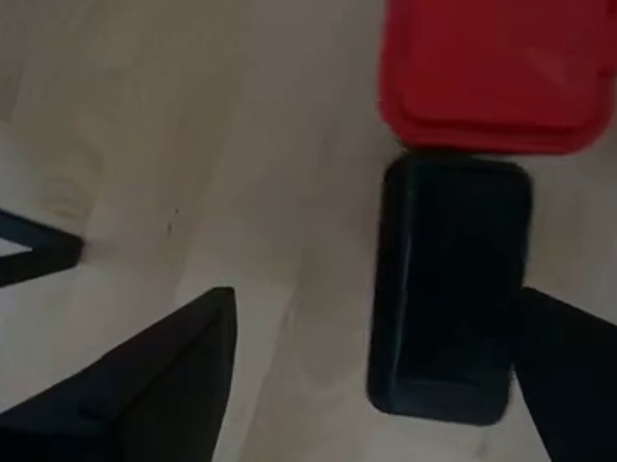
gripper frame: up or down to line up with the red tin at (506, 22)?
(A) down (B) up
B
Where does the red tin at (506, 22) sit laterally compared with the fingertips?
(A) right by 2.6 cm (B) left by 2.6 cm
A
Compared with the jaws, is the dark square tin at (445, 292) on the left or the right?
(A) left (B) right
B
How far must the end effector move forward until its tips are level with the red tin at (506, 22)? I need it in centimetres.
1.7 cm
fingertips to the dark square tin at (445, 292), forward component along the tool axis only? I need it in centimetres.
0.6 cm
